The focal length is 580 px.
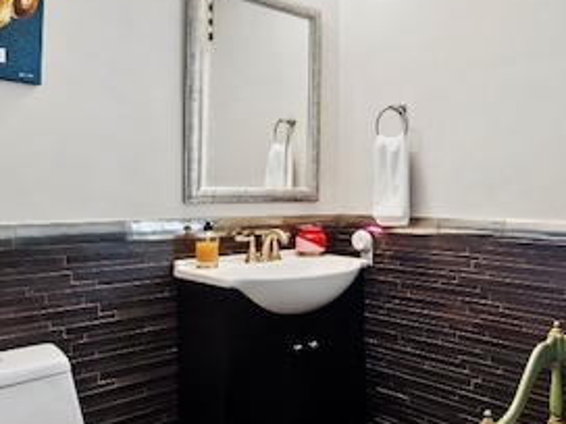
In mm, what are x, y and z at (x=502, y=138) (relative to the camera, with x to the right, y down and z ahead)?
(818, -278, 2035)

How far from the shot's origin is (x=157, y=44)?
90.2 inches

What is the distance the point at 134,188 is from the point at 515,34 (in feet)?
4.85

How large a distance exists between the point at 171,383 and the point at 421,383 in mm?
954

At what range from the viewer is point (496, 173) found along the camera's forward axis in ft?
6.76

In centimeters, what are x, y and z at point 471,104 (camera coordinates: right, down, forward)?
(73, -42, 215)

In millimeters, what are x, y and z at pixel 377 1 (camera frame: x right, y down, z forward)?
(433, -942, 2557)

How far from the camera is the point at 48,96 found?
210cm

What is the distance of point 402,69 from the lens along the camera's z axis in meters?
2.44

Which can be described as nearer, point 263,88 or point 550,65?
point 550,65

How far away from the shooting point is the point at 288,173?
2.62 metres

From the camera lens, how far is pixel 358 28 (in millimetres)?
2657

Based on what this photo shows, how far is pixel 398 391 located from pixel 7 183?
1597mm

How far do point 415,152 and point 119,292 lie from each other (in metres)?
1.23

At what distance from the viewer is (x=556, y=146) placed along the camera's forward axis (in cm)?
185

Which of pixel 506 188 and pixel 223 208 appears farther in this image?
pixel 223 208

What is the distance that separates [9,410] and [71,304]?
418 mm

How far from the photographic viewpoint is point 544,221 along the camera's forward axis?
188cm

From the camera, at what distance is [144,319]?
2275mm

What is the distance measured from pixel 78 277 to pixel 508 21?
1737mm
